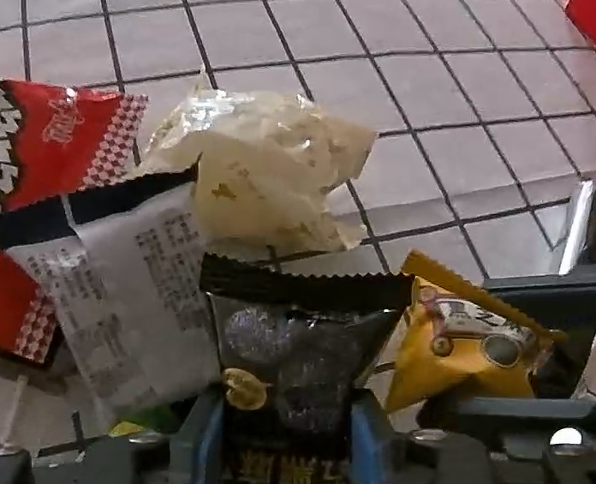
is the camera less than 320 mm away from the yellow packet near (x=455, y=352)
(Use 'null' if it's out of view.) Yes.
At which pixel can you see a white packet, and how far away, in millimetres? (Use 'null' if it's out of view.) (x=130, y=301), 171 mm
Do you think the surface at (x=35, y=106) or the black packet near (x=293, y=343) is closer to the camera? (Use 'null' if it's out of view.) Looks like the black packet near (x=293, y=343).
